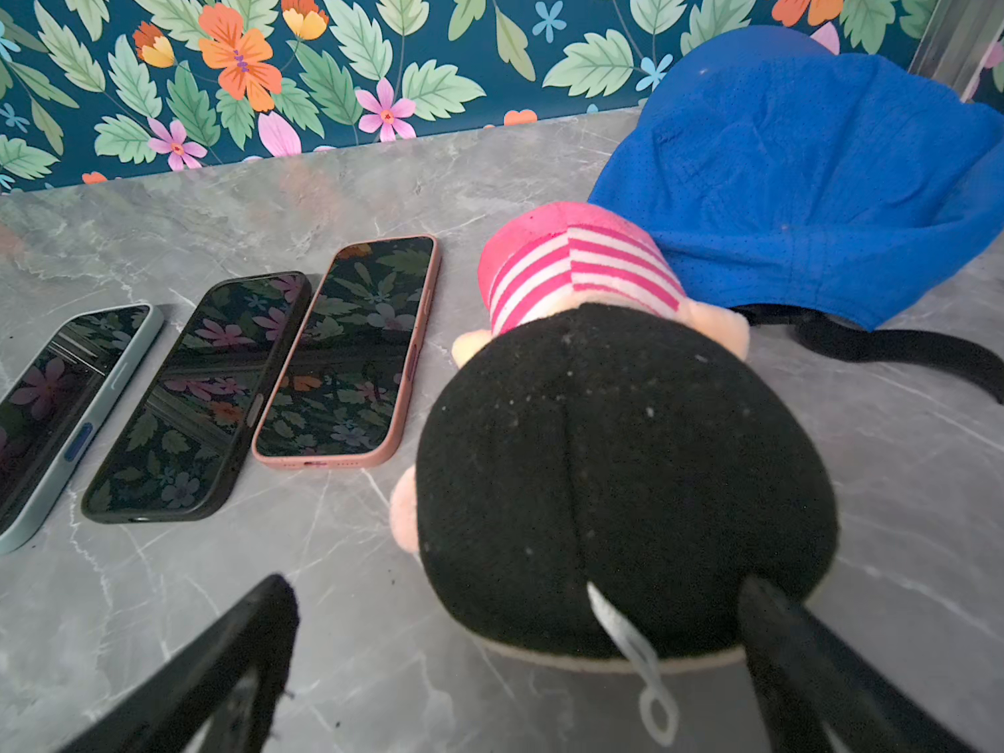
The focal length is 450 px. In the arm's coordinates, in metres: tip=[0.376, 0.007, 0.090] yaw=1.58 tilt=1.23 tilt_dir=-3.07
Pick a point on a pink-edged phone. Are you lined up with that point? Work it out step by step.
Pink-edged phone: pixel (333, 419)
Going straight down, the gripper lands at: (544, 673)
Gap right in the picture ≈ -0.097 m
Gap up in the picture ≈ 0.100 m
Picture right, in the arm's axes = (cos(yaw), sin(yaw)) = (cos(1.58), sin(1.58)) = (-0.009, 1.000)
Picture up, in the arm's axes = (-sin(yaw), cos(yaw)) = (-1.000, -0.009)
Move = gap right × picture right + gap up × picture up = -0.097 × (-0.009, 1.000) + 0.100 × (-1.000, -0.009) = (-0.099, -0.098) m
New position = tip + move = (0.376, 0.007) + (-0.099, -0.098) = (0.277, -0.091) m
Length of the move = √((-0.099)² + (-0.098)²) = 0.139 m
Lined up (within 0.02 m)? 0.139 ≥ 0.02, so no
